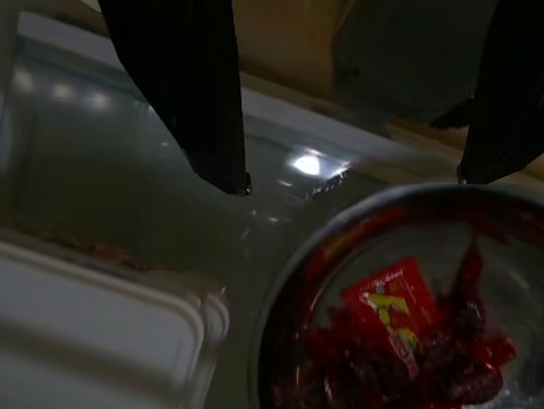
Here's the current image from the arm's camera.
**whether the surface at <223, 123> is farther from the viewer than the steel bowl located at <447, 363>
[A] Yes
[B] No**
B

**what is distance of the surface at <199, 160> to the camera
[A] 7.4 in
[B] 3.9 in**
B

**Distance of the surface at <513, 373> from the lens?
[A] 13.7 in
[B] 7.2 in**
A

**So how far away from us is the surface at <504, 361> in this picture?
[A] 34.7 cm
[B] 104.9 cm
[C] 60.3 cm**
A

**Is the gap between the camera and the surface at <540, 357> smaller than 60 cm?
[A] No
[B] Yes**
B

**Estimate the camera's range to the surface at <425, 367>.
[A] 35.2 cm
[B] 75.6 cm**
A

